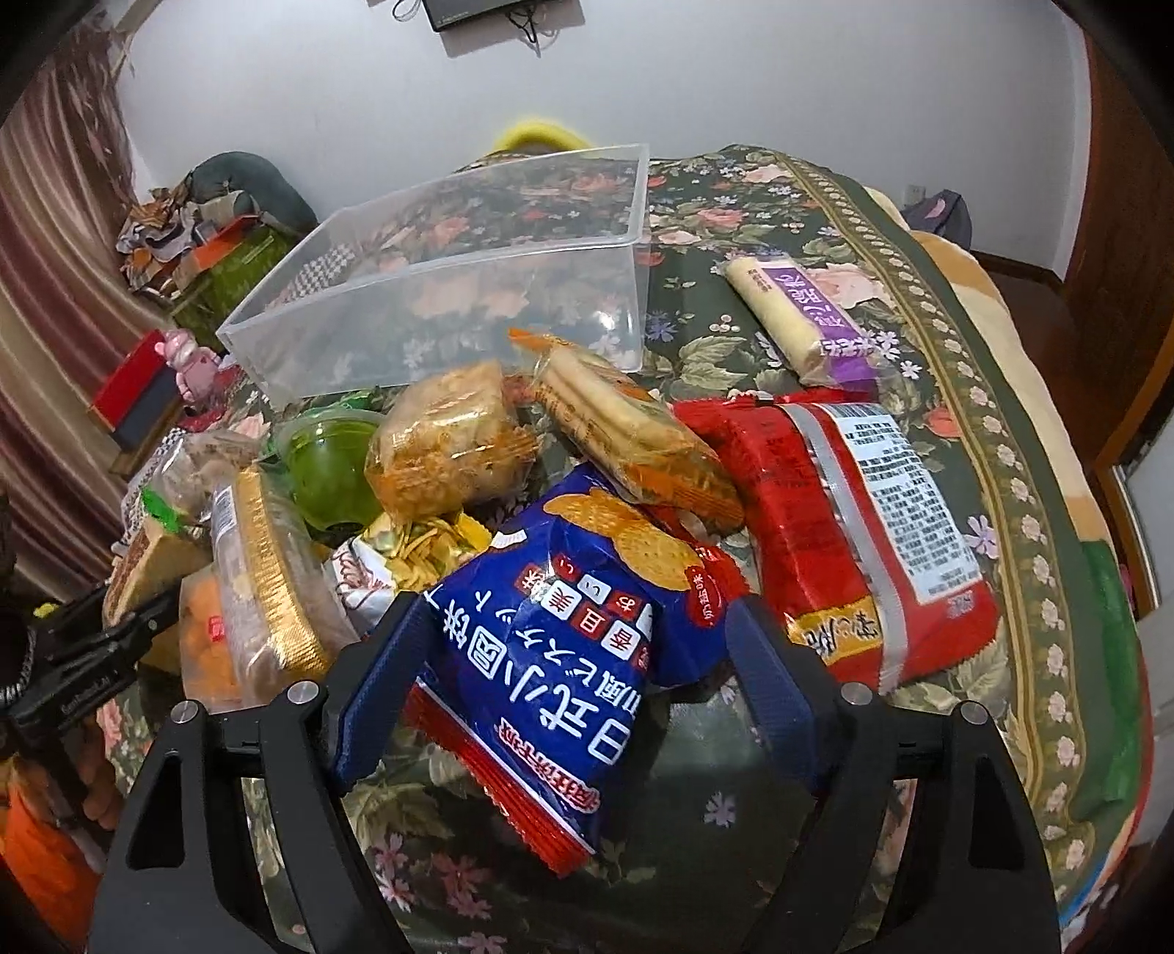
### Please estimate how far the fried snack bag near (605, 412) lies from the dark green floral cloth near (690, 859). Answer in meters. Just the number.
0.135

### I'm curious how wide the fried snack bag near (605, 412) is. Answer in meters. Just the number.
0.027

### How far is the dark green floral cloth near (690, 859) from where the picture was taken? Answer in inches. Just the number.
3.5

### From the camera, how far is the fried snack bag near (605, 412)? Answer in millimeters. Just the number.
137

